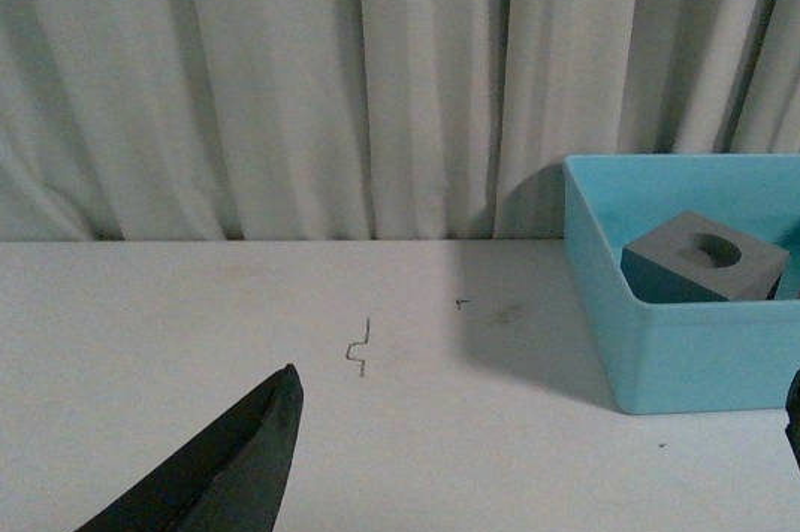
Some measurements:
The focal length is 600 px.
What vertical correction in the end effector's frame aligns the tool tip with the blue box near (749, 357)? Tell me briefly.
You'd move 187 mm down.
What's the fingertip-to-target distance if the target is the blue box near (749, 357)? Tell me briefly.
The fingertips are 339 mm from the blue box near (749, 357).
